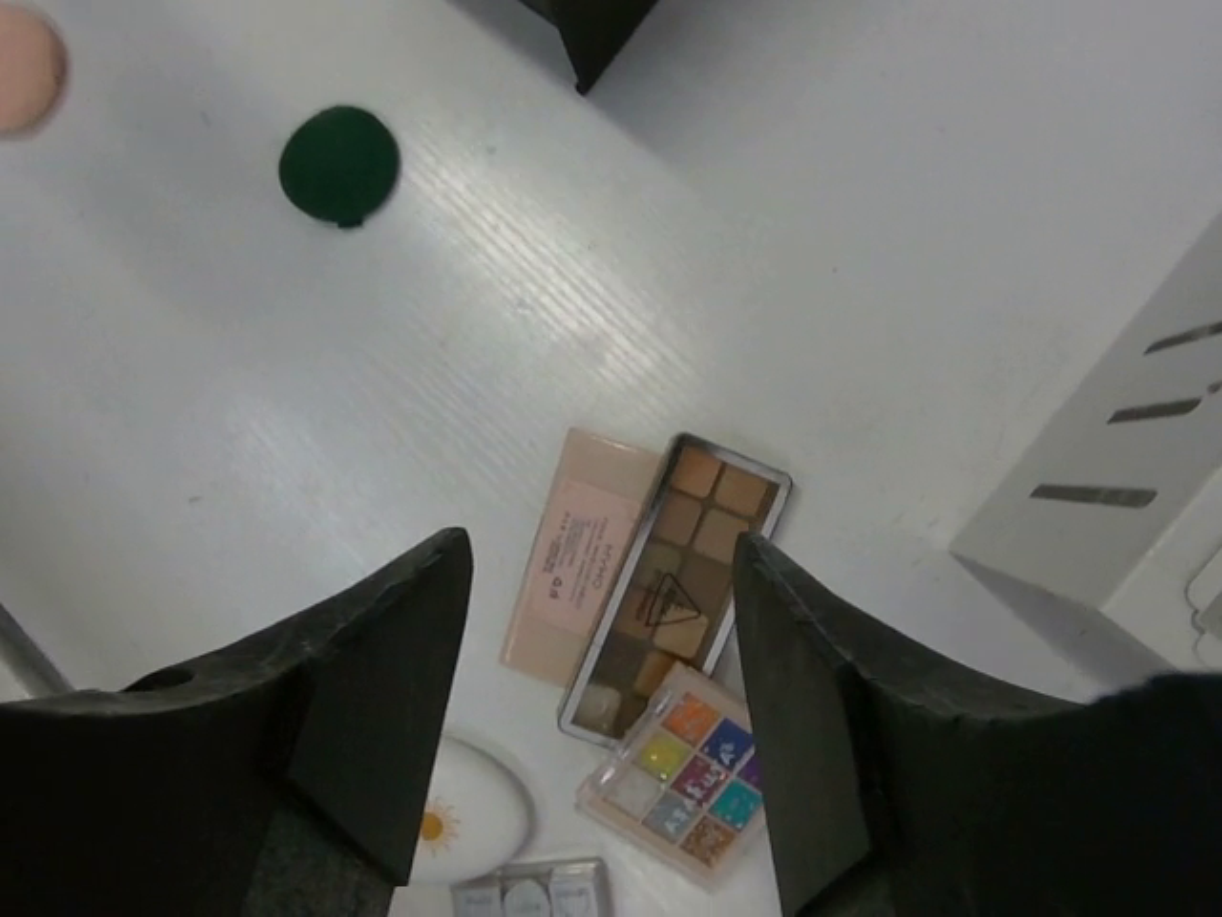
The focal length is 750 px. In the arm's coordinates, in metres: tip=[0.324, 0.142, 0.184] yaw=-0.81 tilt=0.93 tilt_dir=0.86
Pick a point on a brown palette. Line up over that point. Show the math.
Brown palette: at (678, 583)
Where the gripper would land: (663, 521)
Error right in the image ≈ 0.006 m
Error up in the image ≈ -0.025 m
Image right, in the arm's axes = (cos(yaw), sin(yaw)) = (cos(-0.81), sin(-0.81)) = (0.689, -0.724)
Image up, in the arm's axes = (-sin(yaw), cos(yaw)) = (0.724, 0.689)
Move = error right × image right + error up × image up = 0.006 × (0.689, -0.724) + (-0.025) × (0.724, 0.689) = (-0.014, -0.022) m
New position = tip + move = (0.324, 0.142) + (-0.014, -0.022) = (0.310, 0.120) m
Length of the move = √((-0.014)² + (-0.022)²) = 0.026 m
Lined up already (within 0.02 m)? 0.026 ≥ 0.02, so no
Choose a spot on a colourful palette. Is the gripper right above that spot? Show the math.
Colourful palette: at (688, 765)
Where the gripper would land: (663, 521)
Error right in the image ≈ 0.010 m
Error up in the image ≈ -0.097 m
Image right, in the arm's axes = (cos(yaw), sin(yaw)) = (cos(-0.81), sin(-0.81)) = (0.689, -0.724)
Image up, in the arm's axes = (-sin(yaw), cos(yaw)) = (0.724, 0.689)
Move = error right × image right + error up × image up = 0.010 × (0.689, -0.724) + (-0.097) × (0.724, 0.689) = (-0.063, -0.074) m
New position = tip + move = (0.324, 0.142) + (-0.063, -0.074) = (0.261, 0.068) m
Length of the move = √((-0.063)² + (-0.074)²) = 0.097 m
Lined up (within 0.02 m)? 0.097 ≥ 0.02, so no
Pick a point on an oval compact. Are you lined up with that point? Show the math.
Oval compact: at (468, 812)
Where the gripper would land: (663, 521)
Error right in the image ≈ -0.079 m
Error up in the image ≈ -0.119 m
Image right, in the arm's axes = (cos(yaw), sin(yaw)) = (cos(-0.81), sin(-0.81)) = (0.689, -0.724)
Image up, in the arm's axes = (-sin(yaw), cos(yaw)) = (0.724, 0.689)
Move = error right × image right + error up × image up = -0.079 × (0.689, -0.724) + (-0.119) × (0.724, 0.689) = (-0.141, -0.025) m
New position = tip + move = (0.324, 0.142) + (-0.141, -0.025) = (0.183, 0.117) m
Length of the move = √((-0.141)² + (-0.025)²) = 0.143 m
Lined up (within 0.02 m)? 0.143 ≥ 0.02, so no
